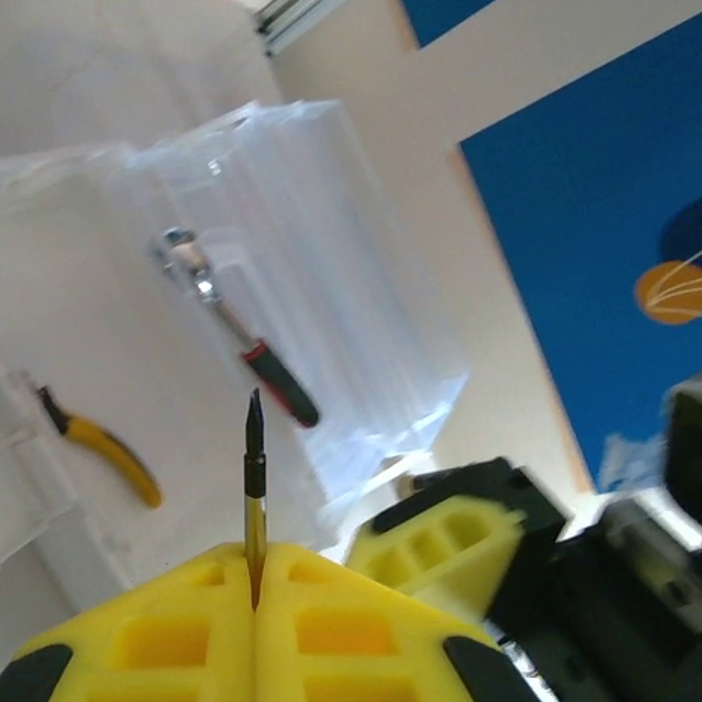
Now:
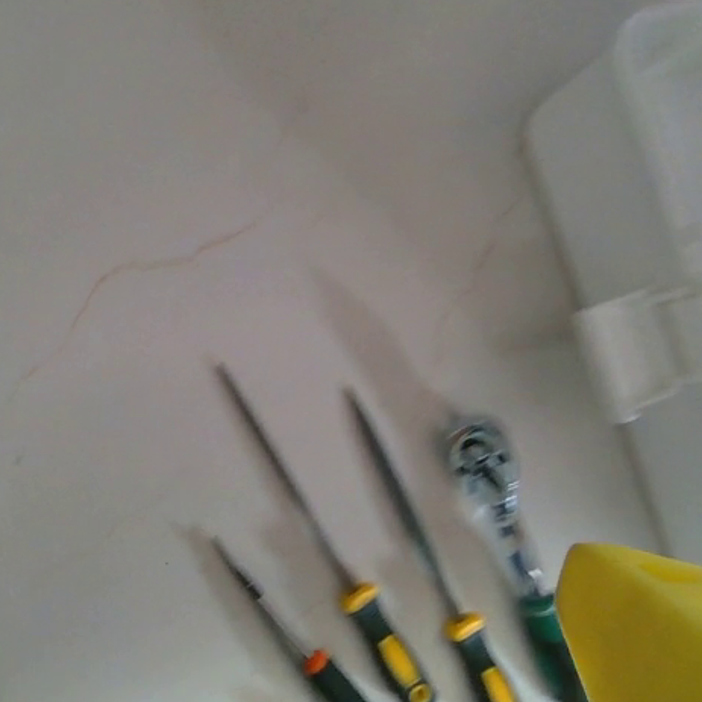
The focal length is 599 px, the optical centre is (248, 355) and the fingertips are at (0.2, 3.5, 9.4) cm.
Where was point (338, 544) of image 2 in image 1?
out of view
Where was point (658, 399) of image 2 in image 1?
[33, 537]
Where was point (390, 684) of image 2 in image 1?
out of view
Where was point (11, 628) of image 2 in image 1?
out of view
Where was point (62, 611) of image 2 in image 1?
out of view
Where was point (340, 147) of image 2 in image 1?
out of view
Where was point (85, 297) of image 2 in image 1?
out of view
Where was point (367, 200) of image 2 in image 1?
out of view
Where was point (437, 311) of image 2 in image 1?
out of view
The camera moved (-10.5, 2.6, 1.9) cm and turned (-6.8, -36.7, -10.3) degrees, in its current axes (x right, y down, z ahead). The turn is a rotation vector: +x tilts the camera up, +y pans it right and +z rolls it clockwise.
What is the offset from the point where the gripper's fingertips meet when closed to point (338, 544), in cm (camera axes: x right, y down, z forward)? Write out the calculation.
In image 1: out of view, so can't triangulate
Estimated depth ≈ 26.0 cm
Right of the camera = (x - centre x) · depth / focal length = (338 - 248) · 26.0 / 599 = 3.9 cm
Down from the camera = (y - centre y) · depth / focal length = (544 - 355) · 26.0 / 599 = 8.2 cm
From the fingertips = (right, down, depth) - fingertips = (3.9, 8.2, 26.0) - (0.2, 3.5, 9.4) = (3.7, 4.7, 16.6) cm
Is that point where the fingertips would close? no
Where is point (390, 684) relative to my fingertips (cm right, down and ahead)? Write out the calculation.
In image 1: out of view, so can't triangulate
Estimated depth ≈ 25.1 cm
Right of the camera ≈ 6.0 cm
Down from the camera ≈ 14.0 cm
From the fingertips = (right, down, depth) - fingertips = (6.0, 14.0, 25.1) - (0.2, 3.5, 9.4) = (5.8, 10.5, 15.7) cm
Is that point where the fingertips would close? no
